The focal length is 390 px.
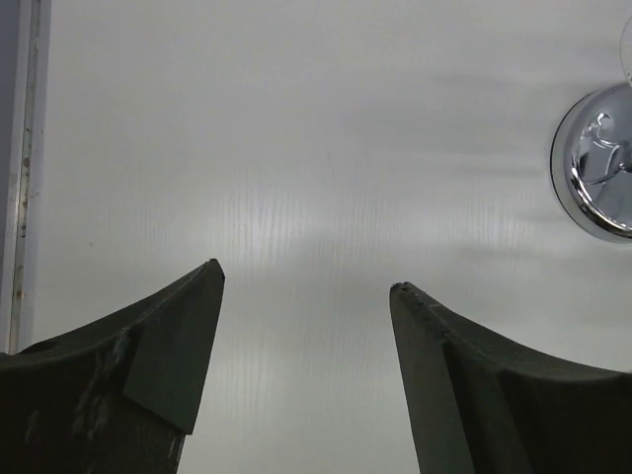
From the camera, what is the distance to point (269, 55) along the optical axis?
34.7 centimetres

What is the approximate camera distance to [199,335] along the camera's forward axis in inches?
4.71

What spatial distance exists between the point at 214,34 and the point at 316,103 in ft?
0.36

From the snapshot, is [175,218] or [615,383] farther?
[175,218]

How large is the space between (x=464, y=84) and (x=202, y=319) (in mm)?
333

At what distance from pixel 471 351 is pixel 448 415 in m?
0.02

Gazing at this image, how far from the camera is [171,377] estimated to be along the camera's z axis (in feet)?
0.31

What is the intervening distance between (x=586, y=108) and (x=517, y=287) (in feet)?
0.56

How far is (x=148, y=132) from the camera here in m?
0.34

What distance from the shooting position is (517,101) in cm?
35.5

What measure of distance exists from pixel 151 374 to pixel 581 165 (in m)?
0.38

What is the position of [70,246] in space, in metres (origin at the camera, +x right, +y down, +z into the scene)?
(-0.221, 0.004, 0.341)

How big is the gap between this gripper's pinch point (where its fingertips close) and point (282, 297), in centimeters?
20.1

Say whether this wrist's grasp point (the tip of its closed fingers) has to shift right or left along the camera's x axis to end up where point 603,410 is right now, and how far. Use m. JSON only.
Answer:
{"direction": "right", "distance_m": 0.040}

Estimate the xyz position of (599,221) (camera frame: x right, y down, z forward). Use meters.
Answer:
(0.252, -0.018, 0.343)

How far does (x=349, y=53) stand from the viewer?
35.0 cm

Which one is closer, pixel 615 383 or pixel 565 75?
pixel 615 383

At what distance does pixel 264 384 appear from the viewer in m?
0.34

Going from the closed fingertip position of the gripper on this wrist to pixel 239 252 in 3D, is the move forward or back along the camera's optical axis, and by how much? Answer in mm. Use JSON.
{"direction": "forward", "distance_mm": 196}

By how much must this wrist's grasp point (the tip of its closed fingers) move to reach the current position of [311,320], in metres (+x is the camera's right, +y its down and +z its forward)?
(0.000, 0.052, 0.198)

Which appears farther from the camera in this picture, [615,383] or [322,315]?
[322,315]

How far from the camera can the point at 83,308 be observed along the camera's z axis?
1.118ft

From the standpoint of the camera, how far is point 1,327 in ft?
1.16

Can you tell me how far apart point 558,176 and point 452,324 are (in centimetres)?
32.1

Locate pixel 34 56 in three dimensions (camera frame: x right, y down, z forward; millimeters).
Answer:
(-263, -171, 353)
